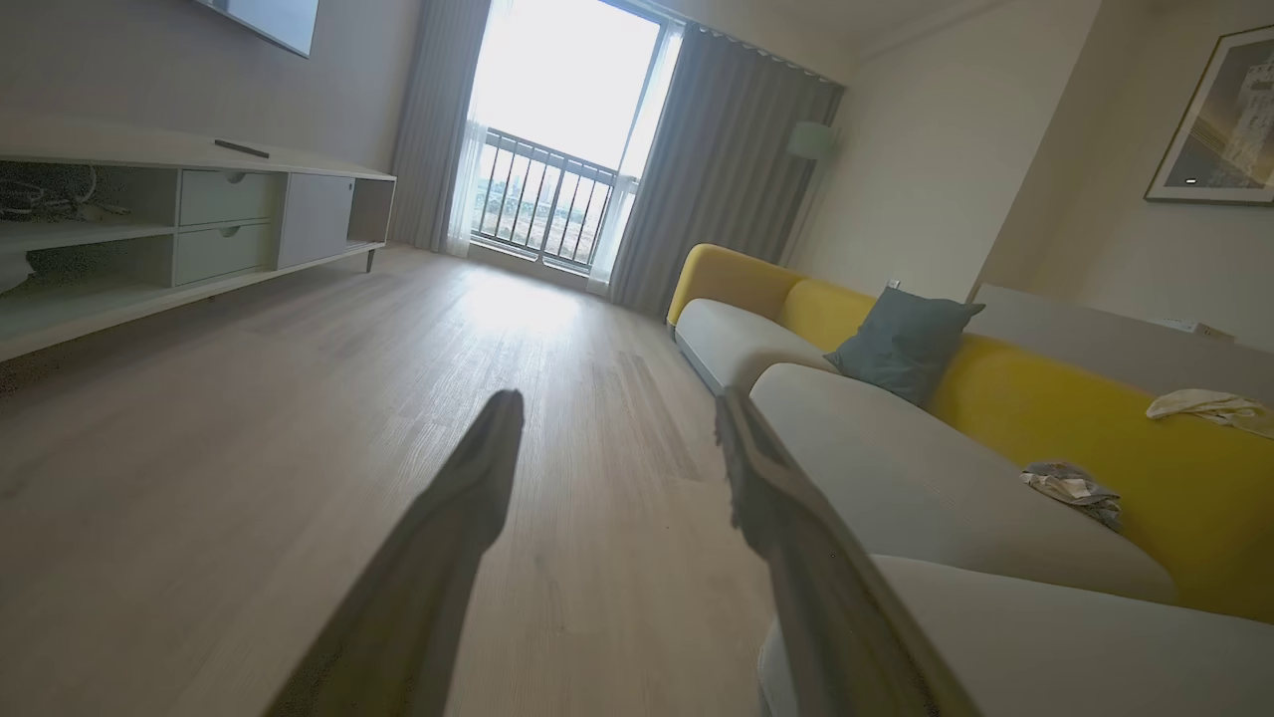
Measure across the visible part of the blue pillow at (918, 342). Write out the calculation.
Physical span ≈ 36.3 cm
Edge pixels: (869, 313), (949, 361)
Span in pixels = √((949 - 869)² + (361 - 313)²) = 93 px
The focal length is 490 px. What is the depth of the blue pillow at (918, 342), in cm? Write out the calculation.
Distance from the camera = focal length · physical span / span in pixels = 490 · 36.3 / 93 = 191.3 cm
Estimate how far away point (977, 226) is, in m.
2.314
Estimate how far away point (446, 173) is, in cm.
343.0
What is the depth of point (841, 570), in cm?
6.1
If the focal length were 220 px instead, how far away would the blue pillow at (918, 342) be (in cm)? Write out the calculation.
Distance from the camera = focal length · physical span / span in pixels = 220 · 36.3 / 93 = 85.9 cm
